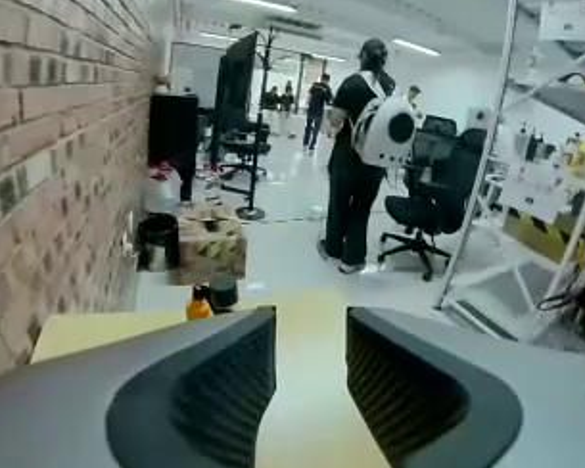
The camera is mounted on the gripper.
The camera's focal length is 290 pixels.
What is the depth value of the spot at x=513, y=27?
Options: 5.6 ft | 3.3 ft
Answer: 3.3 ft
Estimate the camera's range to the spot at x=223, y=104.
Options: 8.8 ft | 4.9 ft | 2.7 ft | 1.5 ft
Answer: 8.8 ft
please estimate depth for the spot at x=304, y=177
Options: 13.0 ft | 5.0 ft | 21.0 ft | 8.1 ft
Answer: 13.0 ft
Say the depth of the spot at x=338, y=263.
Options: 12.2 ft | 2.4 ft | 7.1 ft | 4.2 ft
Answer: 7.1 ft
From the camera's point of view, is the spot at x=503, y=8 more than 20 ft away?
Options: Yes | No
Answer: No
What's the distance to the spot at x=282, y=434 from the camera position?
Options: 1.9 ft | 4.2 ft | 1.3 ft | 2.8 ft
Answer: 1.3 ft
